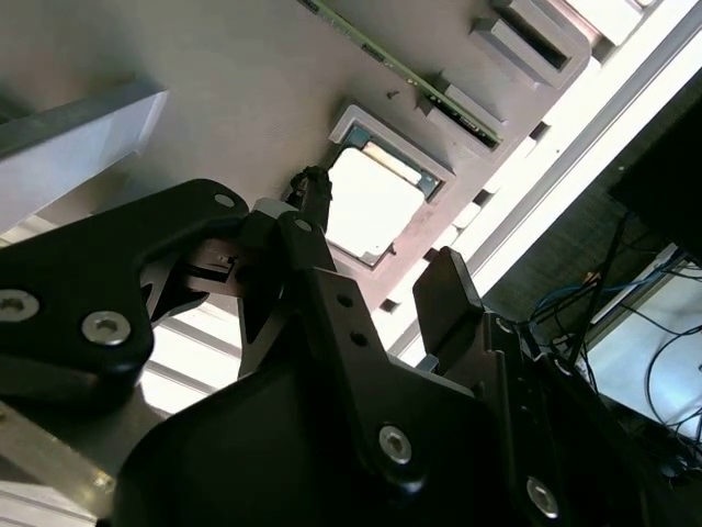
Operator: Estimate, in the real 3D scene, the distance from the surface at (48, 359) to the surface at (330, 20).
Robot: About 0.156 meters.
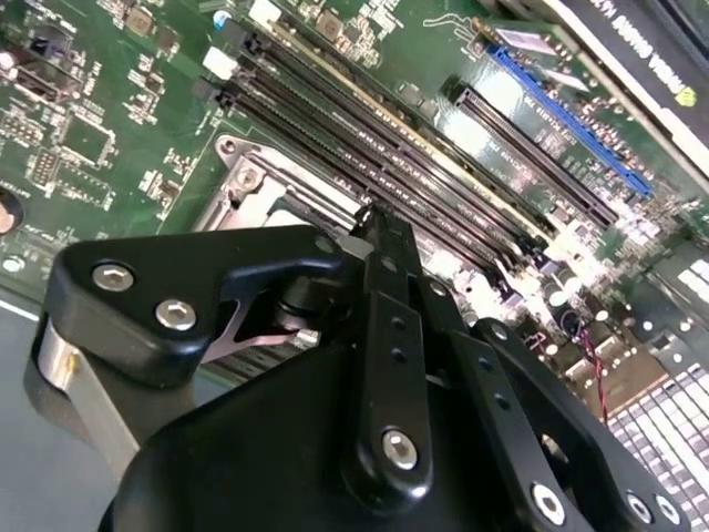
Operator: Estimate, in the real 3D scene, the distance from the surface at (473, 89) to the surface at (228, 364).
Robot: About 0.173 meters.
